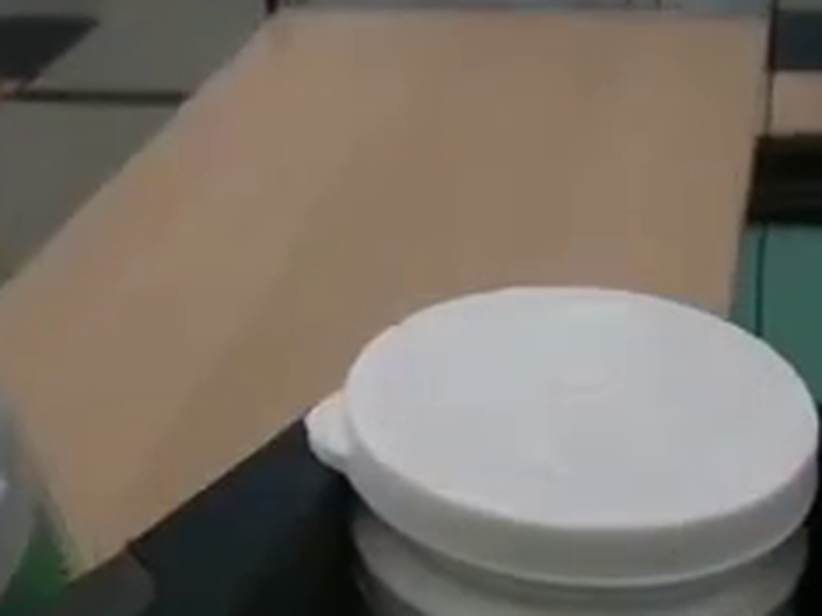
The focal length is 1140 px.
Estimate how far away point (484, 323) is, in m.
0.104
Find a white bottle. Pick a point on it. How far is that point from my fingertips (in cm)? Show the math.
Where the fingertips would meet: at (573, 461), depth ≈ 11.0 cm
White bottle: at (564, 428), depth ≈ 9.0 cm
Forward = object depth - fingertip depth = 9.0 - 11.0 = -2.0 cm
Right of the fingertips ≈ -0.3 cm
Down from the fingertips ≈ -0.6 cm
Distance = sqrt(forward^2 + right^2 + down^2) = sqrt((-2.0)^2 + (-0.3)^2 + (-0.6)^2) = 2.1 cm
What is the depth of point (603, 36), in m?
0.406
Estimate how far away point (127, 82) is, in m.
2.739
